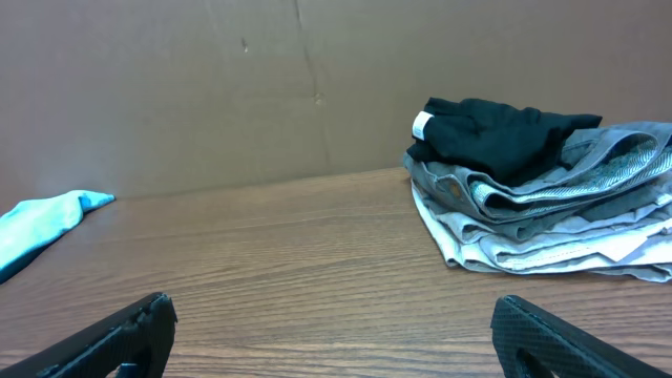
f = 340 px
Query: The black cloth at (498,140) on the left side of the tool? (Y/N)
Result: N
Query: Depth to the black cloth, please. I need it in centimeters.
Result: 37
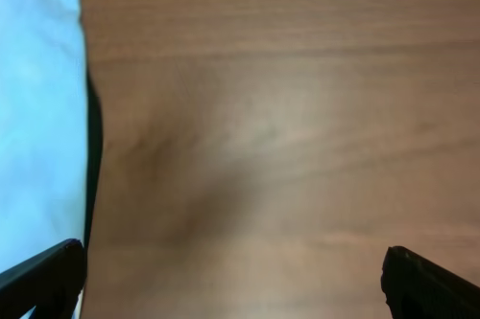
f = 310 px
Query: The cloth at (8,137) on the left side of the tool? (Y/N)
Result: Y
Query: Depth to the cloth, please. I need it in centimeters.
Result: 32
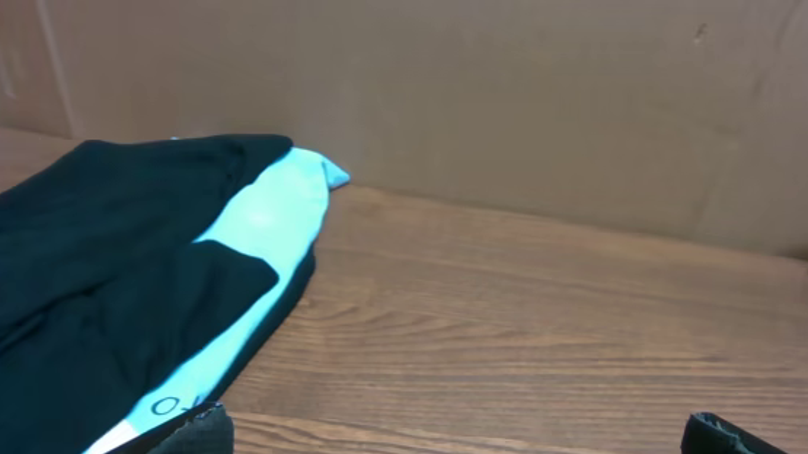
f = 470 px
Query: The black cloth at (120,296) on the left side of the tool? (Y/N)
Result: Y
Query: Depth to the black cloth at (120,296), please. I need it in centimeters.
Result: 30
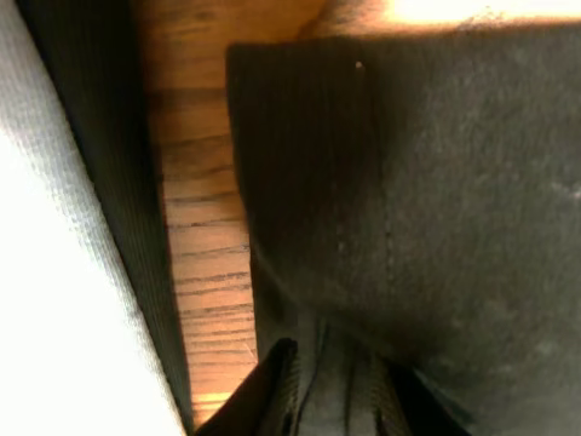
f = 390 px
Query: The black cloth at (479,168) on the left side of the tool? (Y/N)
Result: N
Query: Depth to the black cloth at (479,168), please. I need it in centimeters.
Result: 8
